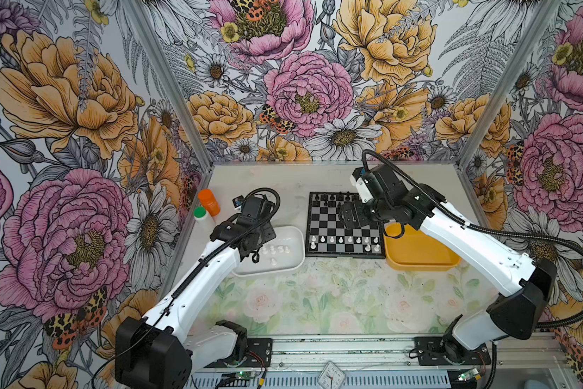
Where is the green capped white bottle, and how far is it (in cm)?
(202, 221), 95.2 cm
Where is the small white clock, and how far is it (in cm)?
(331, 378), 69.5 cm
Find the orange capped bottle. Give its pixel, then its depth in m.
(206, 196), 0.987 m
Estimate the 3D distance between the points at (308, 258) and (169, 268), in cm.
50.2
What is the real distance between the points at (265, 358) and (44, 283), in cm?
52.5
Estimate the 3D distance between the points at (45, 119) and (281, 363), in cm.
78.9
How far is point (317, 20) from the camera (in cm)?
84.2
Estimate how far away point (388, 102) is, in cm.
105.9
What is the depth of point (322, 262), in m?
0.930
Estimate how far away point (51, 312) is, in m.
0.555
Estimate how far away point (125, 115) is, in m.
0.767
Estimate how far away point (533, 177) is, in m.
0.860
